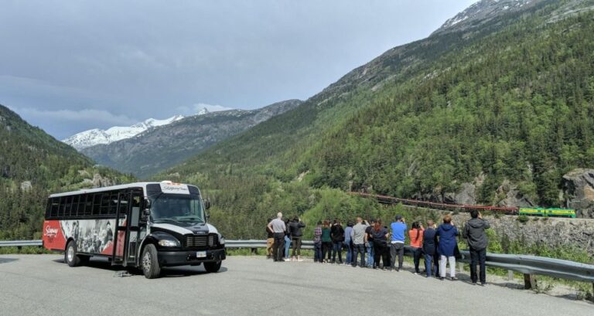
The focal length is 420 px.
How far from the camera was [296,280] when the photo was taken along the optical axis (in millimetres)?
12492

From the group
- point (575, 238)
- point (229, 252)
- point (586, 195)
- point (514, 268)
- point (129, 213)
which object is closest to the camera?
point (514, 268)

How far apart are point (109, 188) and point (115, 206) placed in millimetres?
1127

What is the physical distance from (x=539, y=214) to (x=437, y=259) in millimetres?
70535

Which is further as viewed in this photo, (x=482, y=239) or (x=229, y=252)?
(x=229, y=252)

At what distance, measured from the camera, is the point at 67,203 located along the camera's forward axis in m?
18.2

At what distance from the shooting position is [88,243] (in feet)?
53.1

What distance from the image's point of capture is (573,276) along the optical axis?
966 centimetres

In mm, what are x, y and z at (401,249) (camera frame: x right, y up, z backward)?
(3926, -3448, -15594)

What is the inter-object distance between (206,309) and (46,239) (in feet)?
50.2

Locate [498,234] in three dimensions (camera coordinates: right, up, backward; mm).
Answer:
(34670, -13176, -71625)

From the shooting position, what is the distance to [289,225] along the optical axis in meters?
19.4

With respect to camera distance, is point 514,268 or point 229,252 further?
point 229,252

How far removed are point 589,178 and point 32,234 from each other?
103110 millimetres

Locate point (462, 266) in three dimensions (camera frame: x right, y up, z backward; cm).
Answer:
(612, -400, -1536)

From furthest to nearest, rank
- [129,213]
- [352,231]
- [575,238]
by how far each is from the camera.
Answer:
1. [575,238]
2. [352,231]
3. [129,213]

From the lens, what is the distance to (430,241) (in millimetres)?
13625

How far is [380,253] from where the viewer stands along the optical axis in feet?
52.5

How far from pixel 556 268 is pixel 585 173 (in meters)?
84.9

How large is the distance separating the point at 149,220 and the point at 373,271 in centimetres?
804

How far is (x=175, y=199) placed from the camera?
14438mm

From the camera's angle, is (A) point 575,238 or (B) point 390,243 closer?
(B) point 390,243

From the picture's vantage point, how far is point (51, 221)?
19375 mm
